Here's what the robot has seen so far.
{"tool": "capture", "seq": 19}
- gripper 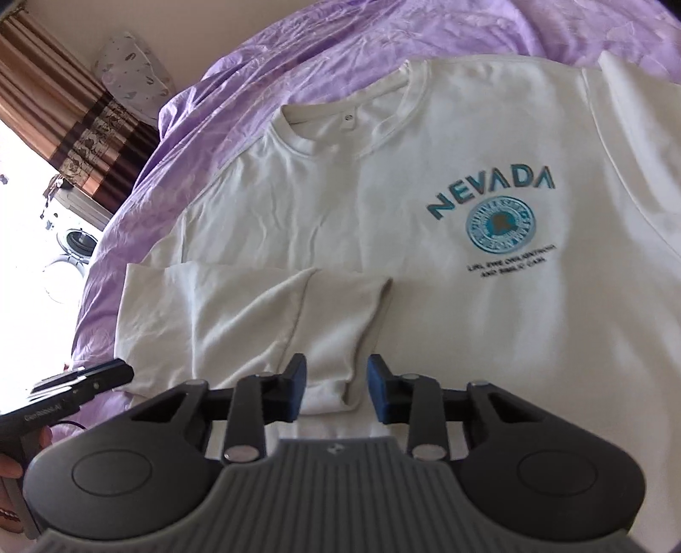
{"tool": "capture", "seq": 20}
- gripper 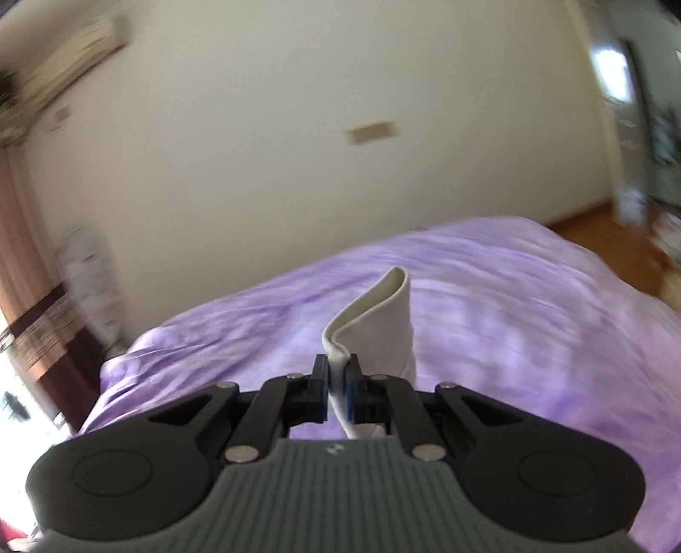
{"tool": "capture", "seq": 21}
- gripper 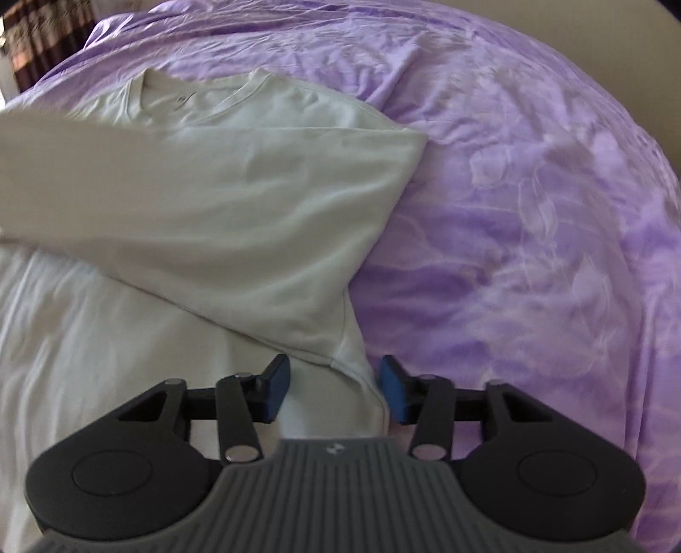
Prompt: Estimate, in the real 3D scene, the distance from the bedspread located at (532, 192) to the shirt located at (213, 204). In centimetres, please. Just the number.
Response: 25.1

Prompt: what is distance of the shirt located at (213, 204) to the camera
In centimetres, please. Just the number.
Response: 20.0

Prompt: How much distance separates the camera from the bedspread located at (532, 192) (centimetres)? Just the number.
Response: 22.4

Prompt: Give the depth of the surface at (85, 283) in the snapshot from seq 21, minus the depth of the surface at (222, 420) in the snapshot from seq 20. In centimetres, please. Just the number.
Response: 9.7

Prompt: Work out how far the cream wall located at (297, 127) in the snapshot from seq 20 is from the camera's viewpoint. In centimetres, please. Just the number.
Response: 158.3

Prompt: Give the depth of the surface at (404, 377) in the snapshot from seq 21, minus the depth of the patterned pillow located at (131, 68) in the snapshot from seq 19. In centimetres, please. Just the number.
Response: -107.6

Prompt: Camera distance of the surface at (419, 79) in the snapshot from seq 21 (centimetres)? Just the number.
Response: 31.2

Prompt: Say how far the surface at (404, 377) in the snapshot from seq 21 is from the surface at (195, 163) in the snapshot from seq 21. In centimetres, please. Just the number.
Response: 21.6

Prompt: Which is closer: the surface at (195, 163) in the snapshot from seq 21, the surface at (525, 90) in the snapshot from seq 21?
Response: surface at (195, 163) in the snapshot from seq 21

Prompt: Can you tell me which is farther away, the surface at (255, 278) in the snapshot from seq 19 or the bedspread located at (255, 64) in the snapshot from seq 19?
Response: bedspread located at (255, 64) in the snapshot from seq 19

